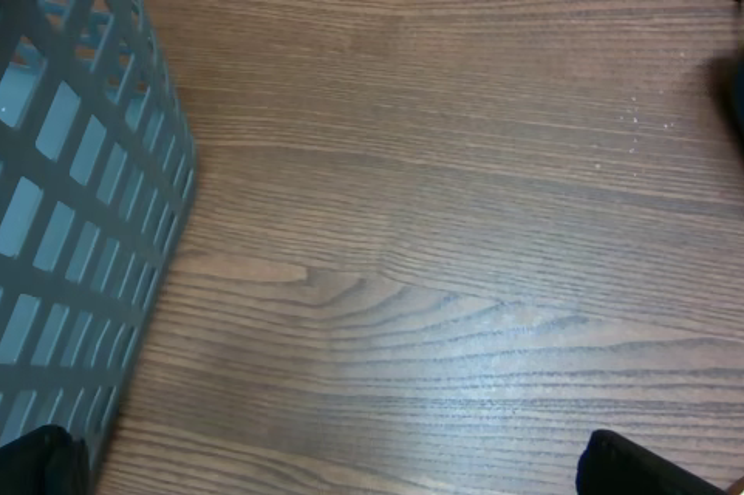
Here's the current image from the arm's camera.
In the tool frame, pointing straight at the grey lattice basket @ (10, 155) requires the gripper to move up.
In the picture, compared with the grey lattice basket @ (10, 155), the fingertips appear lower.
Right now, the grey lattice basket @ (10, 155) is 5.6 inches from the gripper tips.
